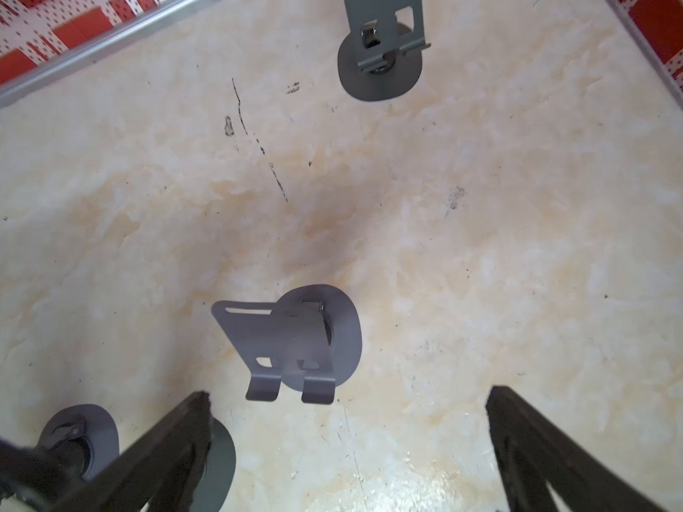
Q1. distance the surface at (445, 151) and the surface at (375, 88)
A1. 9.1cm

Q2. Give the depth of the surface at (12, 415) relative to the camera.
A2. 28.5cm

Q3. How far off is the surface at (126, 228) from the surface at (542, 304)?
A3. 39.0cm

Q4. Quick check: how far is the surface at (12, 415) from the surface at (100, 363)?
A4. 9.7cm

